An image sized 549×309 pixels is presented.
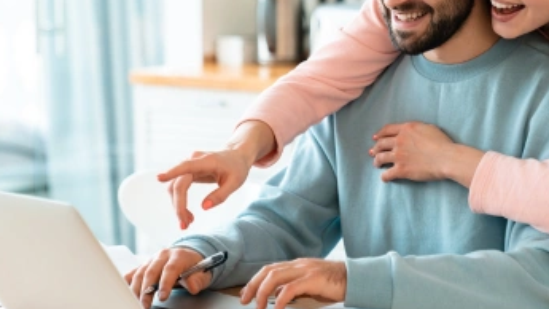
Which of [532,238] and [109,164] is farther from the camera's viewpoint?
[109,164]

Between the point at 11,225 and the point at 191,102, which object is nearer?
the point at 11,225

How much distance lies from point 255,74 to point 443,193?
1.83m

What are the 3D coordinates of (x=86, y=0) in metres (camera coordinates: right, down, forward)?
(-0.57, -0.46, 3.81)

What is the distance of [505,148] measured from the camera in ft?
5.36

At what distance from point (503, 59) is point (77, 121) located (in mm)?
2362

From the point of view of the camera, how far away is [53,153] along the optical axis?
12.6 feet

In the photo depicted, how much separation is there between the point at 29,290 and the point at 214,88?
2.01m

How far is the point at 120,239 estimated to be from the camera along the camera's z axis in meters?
4.03

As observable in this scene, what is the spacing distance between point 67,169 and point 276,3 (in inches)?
32.3

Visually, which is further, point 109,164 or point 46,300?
point 109,164

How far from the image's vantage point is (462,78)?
1.69m

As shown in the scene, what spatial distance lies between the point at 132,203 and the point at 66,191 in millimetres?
1776

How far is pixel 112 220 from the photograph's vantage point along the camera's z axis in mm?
3982

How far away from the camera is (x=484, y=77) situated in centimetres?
168

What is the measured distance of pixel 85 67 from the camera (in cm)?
384

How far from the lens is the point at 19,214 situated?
4.41 feet

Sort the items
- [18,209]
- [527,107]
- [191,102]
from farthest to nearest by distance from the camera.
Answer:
[191,102] → [527,107] → [18,209]

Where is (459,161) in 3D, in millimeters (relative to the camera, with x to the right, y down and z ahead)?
(230, 9, 1563)

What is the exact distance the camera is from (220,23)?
385 centimetres

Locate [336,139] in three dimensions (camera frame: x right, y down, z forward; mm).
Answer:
(89, -22, 1796)

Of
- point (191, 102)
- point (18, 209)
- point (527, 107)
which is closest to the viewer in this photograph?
point (18, 209)

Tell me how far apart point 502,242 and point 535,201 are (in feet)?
0.58
